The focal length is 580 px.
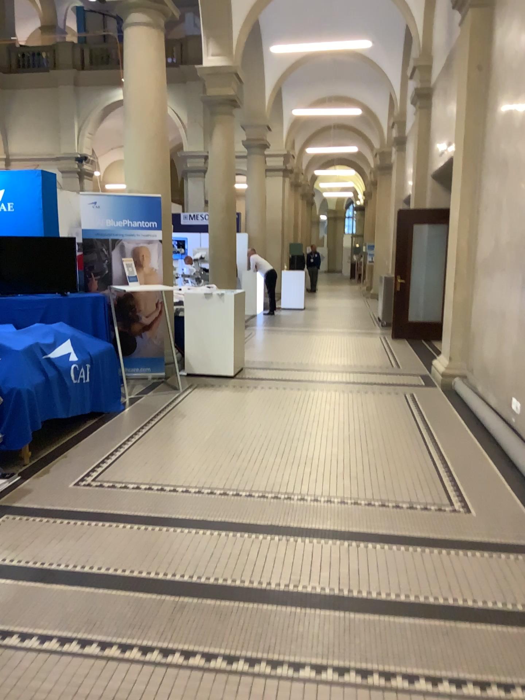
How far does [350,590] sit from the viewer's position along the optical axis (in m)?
2.56

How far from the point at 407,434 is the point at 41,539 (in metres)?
2.92

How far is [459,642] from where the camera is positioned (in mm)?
2221

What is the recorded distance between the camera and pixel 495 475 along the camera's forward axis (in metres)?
3.94

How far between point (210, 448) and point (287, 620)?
2123mm

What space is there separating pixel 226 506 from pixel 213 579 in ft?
2.51

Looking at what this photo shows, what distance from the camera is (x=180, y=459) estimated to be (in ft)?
13.6

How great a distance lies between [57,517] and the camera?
3186 mm

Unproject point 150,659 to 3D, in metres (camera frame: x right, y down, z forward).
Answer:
(-0.40, 1.15, 2.10)

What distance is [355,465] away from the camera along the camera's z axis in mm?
4078

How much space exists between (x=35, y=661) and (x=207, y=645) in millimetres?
616

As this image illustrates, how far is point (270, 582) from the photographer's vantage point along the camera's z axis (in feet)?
8.61

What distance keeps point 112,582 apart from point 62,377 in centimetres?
210

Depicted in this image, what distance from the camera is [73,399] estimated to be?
14.7ft

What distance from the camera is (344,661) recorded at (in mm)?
2100

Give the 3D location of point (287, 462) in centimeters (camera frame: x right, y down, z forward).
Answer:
(18, 85, 412)

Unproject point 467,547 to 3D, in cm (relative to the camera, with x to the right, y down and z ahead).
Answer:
(105, 105, 296)
